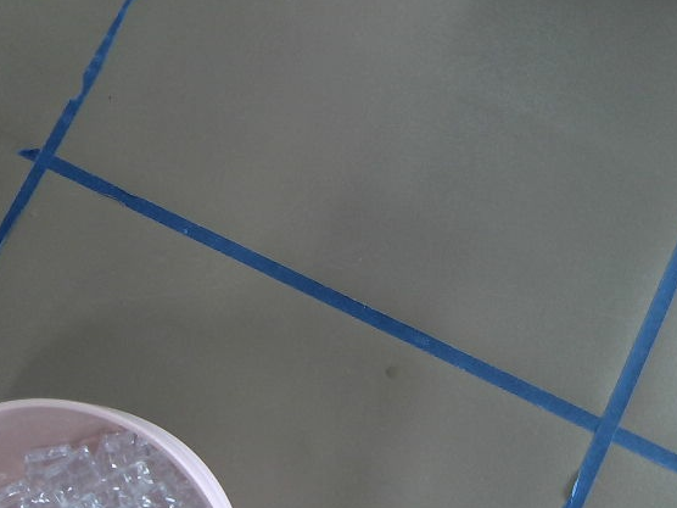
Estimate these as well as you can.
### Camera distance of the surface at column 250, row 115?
15.0 in.

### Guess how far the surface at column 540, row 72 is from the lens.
14.6 in.

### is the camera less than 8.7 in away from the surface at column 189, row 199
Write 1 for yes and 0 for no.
0

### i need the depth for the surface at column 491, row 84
14.6 in.

